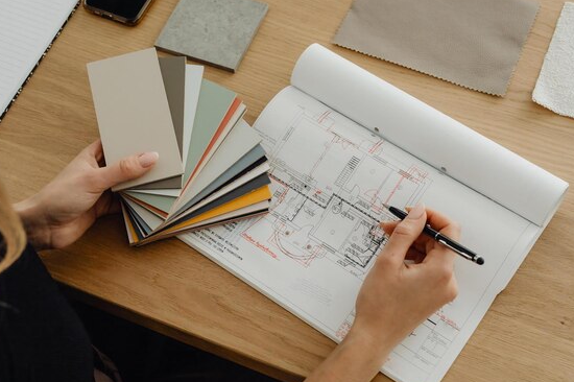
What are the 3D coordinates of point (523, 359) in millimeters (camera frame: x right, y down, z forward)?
(304, 217, 817)

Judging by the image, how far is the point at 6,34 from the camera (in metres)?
1.07

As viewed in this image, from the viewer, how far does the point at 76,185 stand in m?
0.87

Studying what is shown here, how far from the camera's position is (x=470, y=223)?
87 cm

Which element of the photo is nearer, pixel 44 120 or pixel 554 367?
pixel 554 367

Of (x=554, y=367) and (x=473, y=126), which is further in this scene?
(x=473, y=126)

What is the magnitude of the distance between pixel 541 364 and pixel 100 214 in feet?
2.09

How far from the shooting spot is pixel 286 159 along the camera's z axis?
95cm

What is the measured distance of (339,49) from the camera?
103 cm

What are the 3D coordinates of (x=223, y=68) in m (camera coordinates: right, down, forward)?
(-0.10, -0.20, 1.02)

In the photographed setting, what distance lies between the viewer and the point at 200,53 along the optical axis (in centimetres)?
103

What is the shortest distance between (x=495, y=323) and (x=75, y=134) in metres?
0.68

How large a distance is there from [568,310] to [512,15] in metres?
0.48

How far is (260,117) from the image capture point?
0.97m

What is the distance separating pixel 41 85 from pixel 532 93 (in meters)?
0.78

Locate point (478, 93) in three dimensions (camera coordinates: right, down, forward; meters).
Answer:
(0.30, -0.15, 0.98)

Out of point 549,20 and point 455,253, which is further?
point 549,20

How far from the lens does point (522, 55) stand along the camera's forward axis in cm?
100

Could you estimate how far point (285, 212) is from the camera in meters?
0.92

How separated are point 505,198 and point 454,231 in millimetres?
95

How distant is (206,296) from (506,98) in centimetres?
54
